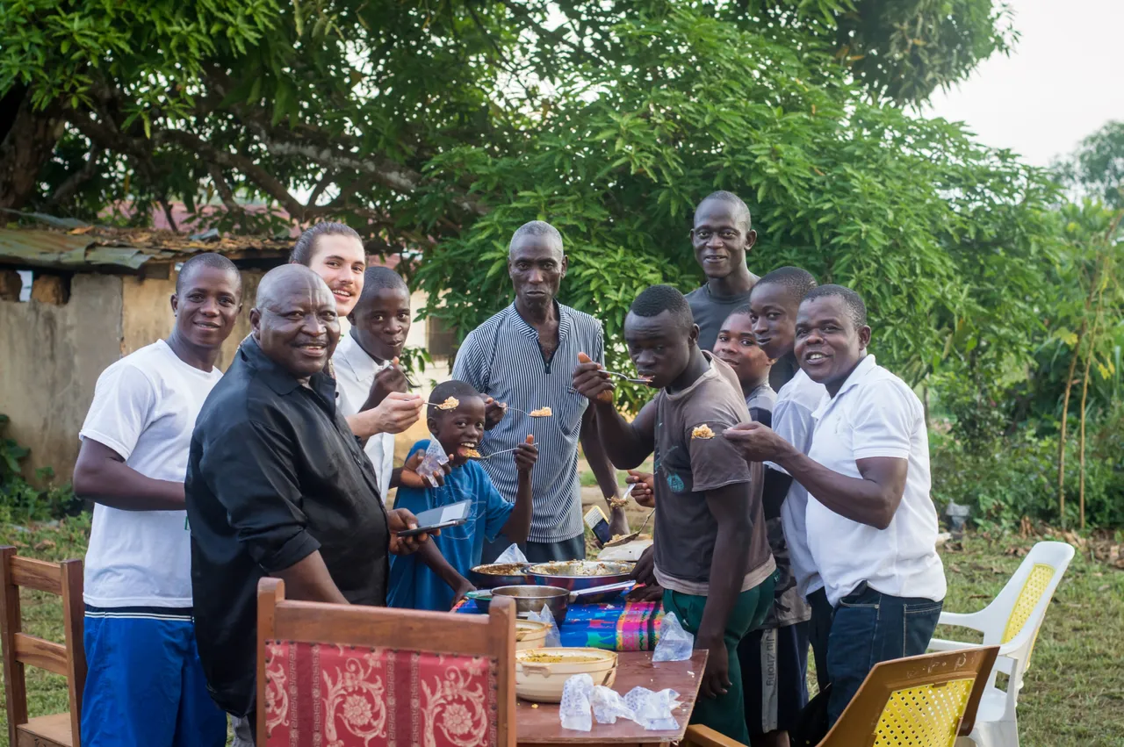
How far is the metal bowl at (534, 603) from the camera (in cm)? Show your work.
Edge pixels: (491, 591), (567, 608)
Actual size: about 22.2 cm
Apparent size = sqrt((567 - 491)^2 + (608 - 591)^2) = 78 px
Focal length: about 1070 px
Distance = focal length * actual size / apparent size = 1070 * 22.2 / 78 = 304.5 cm
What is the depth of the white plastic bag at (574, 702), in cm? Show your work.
Edge pixels: (577, 674), (575, 730)
Actual size: about 12.4 cm
Apparent size = sqrt((577 - 575)^2 + (730 - 674)^2) = 56 px
Distance = focal length * actual size / apparent size = 1070 * 12.4 / 56 = 236.9 cm
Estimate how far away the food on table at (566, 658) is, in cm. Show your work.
Edge pixels: (519, 657), (601, 660)
Actual size: about 20.0 cm
Apparent size = sqrt((601 - 519)^2 + (660 - 657)^2) = 82 px
Distance = focal length * actual size / apparent size = 1070 * 20.0 / 82 = 261.0 cm
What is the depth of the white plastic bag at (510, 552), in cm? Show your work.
Edge pixels: (493, 562), (527, 560)
Actual size: about 11.2 cm
Apparent size = sqrt((527 - 493)^2 + (562 - 560)^2) = 34 px
Distance = focal length * actual size / apparent size = 1070 * 11.2 / 34 = 352.5 cm
